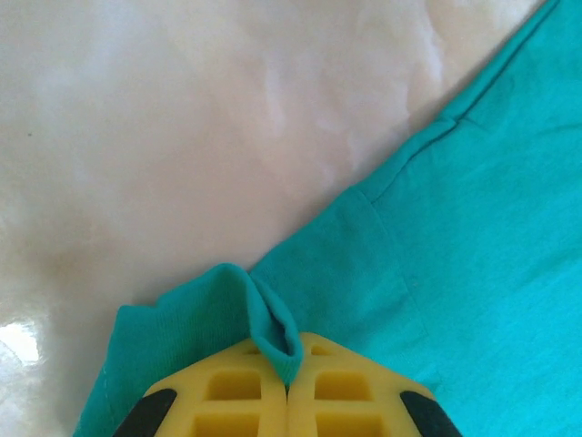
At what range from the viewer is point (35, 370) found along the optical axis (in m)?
0.08

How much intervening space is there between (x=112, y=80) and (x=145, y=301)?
4.9 centimetres

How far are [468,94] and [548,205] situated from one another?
0.167ft

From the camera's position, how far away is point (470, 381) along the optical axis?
0.12 metres

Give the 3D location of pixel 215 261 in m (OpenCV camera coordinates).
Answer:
(-0.017, 0.010, 0.086)

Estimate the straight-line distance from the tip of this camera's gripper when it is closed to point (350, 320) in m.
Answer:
0.02

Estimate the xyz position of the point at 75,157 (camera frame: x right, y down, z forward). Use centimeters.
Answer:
(-4.3, -1.3, 7.3)

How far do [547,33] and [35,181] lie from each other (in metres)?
0.14

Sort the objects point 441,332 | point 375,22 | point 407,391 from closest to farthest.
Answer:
1. point 407,391
2. point 375,22
3. point 441,332

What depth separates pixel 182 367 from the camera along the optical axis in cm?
8.4

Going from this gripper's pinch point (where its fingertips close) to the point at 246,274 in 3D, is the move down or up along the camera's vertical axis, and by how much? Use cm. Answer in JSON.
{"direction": "up", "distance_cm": 2.1}

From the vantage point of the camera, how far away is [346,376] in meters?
0.07

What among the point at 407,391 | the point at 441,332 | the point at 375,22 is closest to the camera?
the point at 407,391

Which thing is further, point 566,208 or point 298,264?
point 566,208

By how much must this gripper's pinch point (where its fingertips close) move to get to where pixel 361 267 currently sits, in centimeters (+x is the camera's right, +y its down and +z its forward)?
(2.1, -2.2, 0.6)

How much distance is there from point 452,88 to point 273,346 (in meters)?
0.08

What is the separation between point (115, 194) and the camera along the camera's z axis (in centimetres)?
7.6

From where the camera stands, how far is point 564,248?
0.12m

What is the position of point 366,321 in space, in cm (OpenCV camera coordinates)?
(2.4, 2.9, 10.3)

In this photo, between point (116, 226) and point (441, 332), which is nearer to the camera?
point (116, 226)

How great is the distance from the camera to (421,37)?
0.307ft

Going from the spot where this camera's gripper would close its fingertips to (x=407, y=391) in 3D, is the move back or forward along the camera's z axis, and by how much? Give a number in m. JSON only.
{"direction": "back", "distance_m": 0.030}

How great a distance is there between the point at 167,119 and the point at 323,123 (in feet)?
0.12

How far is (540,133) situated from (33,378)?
15.5 cm

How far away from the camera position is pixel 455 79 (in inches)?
3.92

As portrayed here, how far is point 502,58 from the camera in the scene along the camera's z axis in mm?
104

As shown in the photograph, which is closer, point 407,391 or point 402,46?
point 407,391
